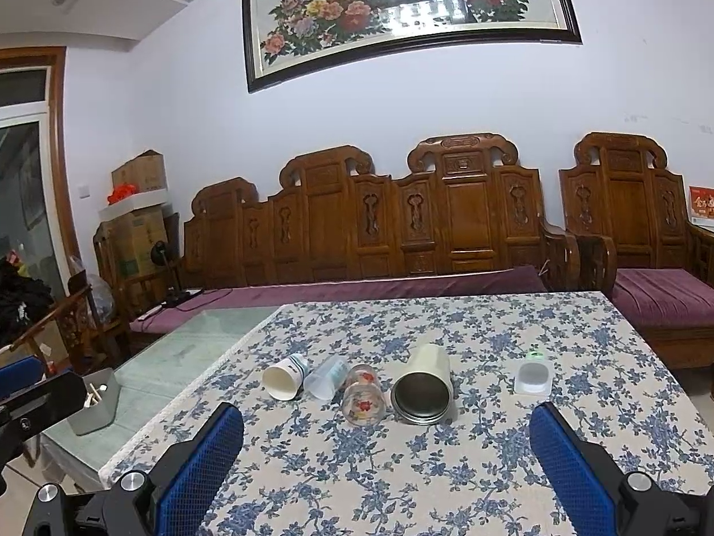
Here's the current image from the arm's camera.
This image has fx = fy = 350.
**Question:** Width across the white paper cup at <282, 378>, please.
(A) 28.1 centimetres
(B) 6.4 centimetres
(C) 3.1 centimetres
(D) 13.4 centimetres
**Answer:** (B) 6.4 centimetres

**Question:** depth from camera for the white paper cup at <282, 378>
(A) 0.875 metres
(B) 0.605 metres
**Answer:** (B) 0.605 metres

